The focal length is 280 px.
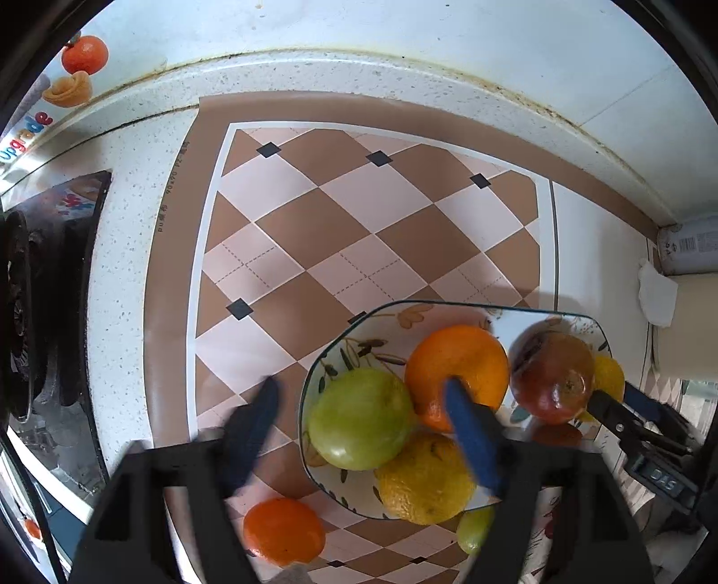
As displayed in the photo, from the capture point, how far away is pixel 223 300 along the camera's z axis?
0.566 ft

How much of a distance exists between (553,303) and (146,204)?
355 millimetres

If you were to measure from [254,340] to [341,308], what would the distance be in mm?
63

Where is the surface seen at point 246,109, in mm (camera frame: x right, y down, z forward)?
(-95, -162, 171)

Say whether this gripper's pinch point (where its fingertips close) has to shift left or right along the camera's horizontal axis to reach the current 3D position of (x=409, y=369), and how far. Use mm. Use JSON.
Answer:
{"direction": "right", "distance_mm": 27}

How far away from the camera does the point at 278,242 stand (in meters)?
0.176

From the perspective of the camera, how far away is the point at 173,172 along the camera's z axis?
16.7 cm

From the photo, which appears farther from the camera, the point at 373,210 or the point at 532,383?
the point at 373,210

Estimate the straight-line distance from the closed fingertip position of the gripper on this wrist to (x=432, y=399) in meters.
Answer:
0.039

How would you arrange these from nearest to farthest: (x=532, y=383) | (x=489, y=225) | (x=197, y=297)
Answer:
(x=532, y=383) < (x=197, y=297) < (x=489, y=225)

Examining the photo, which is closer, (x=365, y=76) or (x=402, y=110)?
(x=365, y=76)

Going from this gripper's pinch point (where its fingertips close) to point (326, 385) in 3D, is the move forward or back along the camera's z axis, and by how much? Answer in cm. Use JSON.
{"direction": "forward", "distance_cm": 2.7}

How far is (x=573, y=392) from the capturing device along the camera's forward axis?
0.129 metres

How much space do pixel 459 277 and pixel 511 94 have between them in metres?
0.164

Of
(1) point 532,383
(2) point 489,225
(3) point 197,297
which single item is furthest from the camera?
(2) point 489,225

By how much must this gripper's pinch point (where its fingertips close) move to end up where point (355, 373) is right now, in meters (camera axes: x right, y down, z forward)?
(-0.003, 0.000, 0.008)

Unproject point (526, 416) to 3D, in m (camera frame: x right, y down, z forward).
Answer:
(0.137, 0.092, 0.186)

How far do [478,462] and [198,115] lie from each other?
0.299 metres

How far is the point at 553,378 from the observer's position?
0.136 meters

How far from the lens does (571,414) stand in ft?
0.436

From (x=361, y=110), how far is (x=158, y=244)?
0.190 m

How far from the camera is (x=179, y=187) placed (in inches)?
6.61

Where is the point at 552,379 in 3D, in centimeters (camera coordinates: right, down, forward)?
(11.8, 4.6, 13.6)

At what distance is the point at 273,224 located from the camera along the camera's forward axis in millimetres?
176

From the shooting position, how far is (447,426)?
0.135 meters

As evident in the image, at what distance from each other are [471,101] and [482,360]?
197 mm
